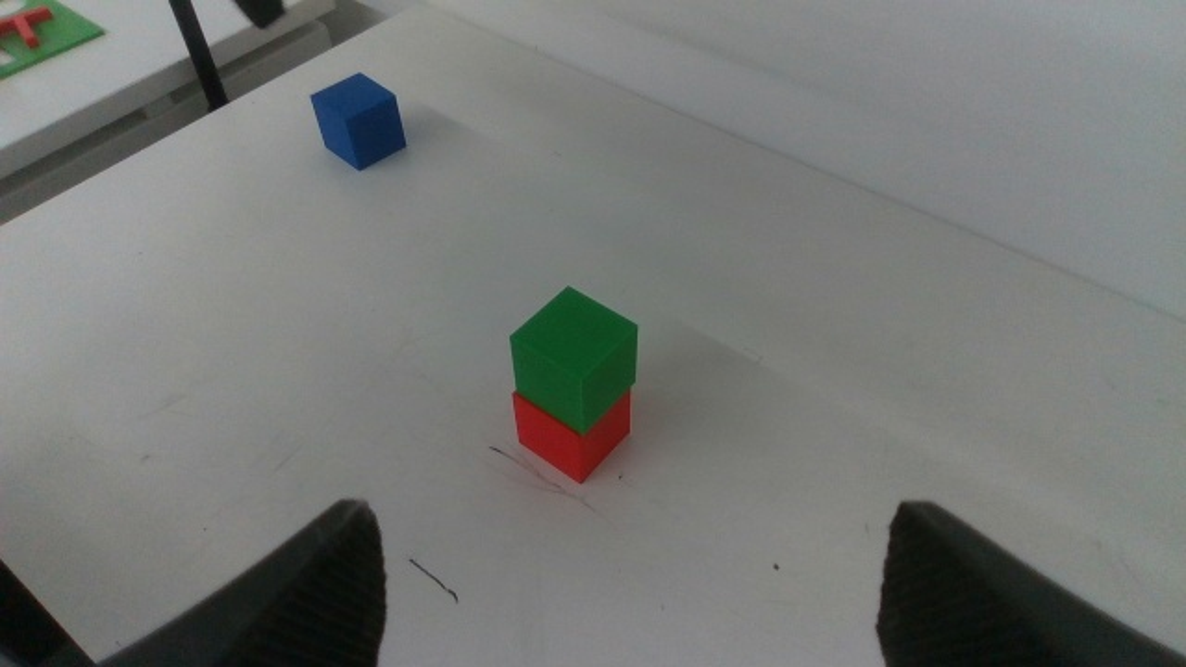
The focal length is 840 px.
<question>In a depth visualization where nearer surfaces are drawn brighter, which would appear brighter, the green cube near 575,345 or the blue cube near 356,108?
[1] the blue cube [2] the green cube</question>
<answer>2</answer>
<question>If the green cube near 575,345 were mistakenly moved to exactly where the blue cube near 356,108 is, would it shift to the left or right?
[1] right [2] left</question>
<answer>2</answer>
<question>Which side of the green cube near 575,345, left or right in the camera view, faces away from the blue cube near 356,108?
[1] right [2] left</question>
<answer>1</answer>
